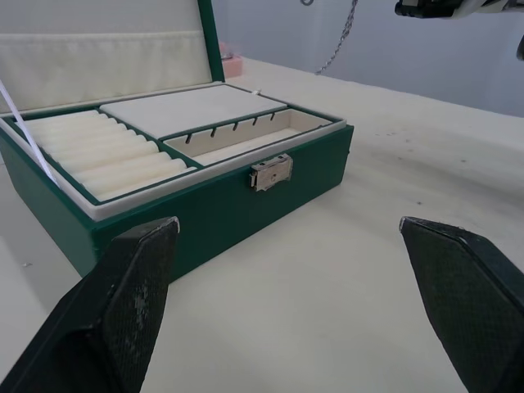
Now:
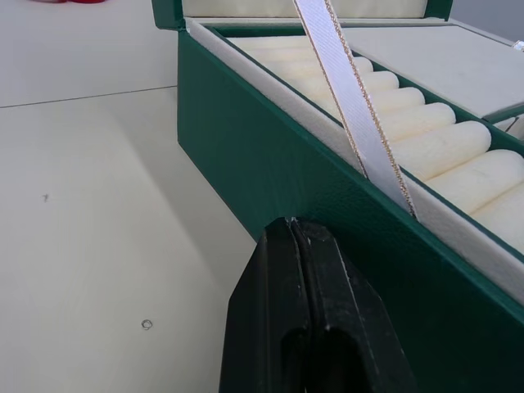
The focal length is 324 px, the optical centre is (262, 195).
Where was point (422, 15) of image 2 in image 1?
[210, 82]
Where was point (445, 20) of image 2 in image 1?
[222, 81]
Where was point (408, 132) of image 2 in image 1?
[110, 152]
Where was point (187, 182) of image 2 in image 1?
[22, 211]
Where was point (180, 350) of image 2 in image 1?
out of view
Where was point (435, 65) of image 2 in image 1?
[172, 114]
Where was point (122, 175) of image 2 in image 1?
out of view
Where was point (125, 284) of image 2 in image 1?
out of view
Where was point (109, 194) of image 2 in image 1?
out of view
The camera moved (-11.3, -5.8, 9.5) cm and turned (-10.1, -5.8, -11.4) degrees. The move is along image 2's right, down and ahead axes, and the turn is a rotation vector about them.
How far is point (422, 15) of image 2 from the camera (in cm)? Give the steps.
Same point in image 1: (210, 82)
Lens distortion: small
Without the rotation = (210, 82) rotated by (10.1, 5.8, 11.4) degrees = (271, 9)
Parallax in x = 271 - 422 = -151 px
Pixels from centre = 271 - 262 = 9 px
Depth = (focal length · move right - pixels from centre · move ahead) / parallax = (324 · (-11.3) - 9 · 9.5) / (-151) = (-3661.2 - 85.5) / (-151) = -3746.7 / (-151) = 24.8 cm
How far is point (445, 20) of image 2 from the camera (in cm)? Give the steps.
Same point in image 1: (222, 81)
Lens distortion: small
Without the rotation = (222, 81) rotated by (10.1, 5.8, 11.4) degrees = (284, 10)
Parallax in x = 284 - 445 = -161 px
Pixels from centre = 284 - 262 = 22 px
Depth = (focal length · move right - pixels from centre · move ahead) / parallax = (324 · (-11.3) - 22 · 9.5) / (-161) = (-3661.2 - 209) / (-161) = -3870.2 / (-161) = 24.0 cm
